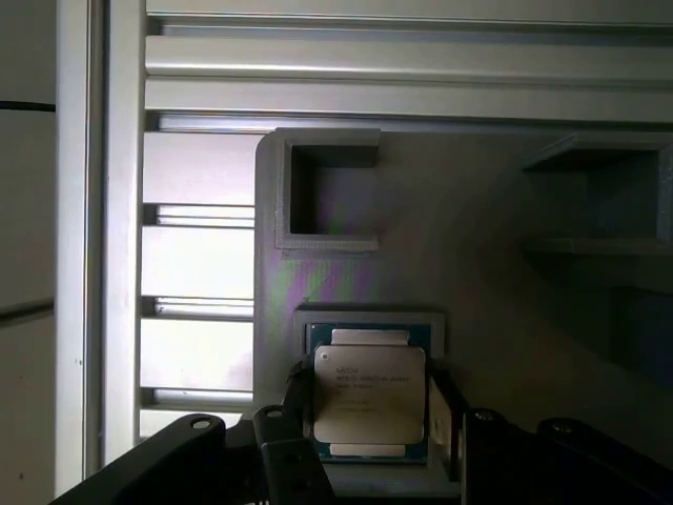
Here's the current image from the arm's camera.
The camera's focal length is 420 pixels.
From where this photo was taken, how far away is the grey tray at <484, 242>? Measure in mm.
approx. 167 mm
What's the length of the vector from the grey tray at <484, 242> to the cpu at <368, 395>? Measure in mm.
approx. 75 mm
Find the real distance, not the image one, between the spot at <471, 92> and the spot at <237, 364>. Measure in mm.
approx. 151 mm
